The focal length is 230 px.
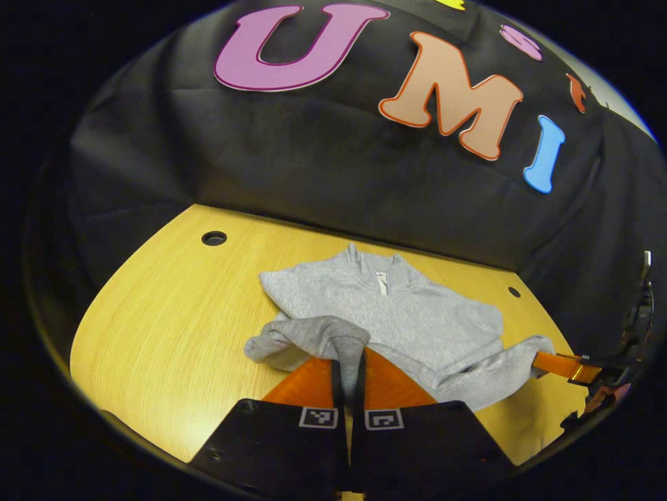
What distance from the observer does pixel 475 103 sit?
288 millimetres

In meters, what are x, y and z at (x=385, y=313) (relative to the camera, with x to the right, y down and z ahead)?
(0.079, 0.111, 0.326)

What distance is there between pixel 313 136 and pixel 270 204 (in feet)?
0.647

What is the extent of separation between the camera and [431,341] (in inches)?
11.29

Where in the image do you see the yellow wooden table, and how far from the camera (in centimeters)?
[173, 335], 21.3 centimeters

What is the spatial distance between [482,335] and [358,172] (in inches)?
16.74

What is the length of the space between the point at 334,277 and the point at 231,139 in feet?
1.246

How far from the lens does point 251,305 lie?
0.299 metres

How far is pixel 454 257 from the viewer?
22.02 inches

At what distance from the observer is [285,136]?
374mm

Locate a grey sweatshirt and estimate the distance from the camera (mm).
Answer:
[395, 312], 332 mm

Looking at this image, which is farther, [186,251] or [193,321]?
[186,251]

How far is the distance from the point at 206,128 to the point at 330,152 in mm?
282

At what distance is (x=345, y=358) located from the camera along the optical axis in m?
0.119

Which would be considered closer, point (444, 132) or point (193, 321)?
point (193, 321)

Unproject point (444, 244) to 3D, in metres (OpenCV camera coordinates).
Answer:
(0.284, -0.019, 0.522)

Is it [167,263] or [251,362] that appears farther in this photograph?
[167,263]

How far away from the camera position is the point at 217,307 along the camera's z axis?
0.913ft

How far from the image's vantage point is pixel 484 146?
0.353 meters
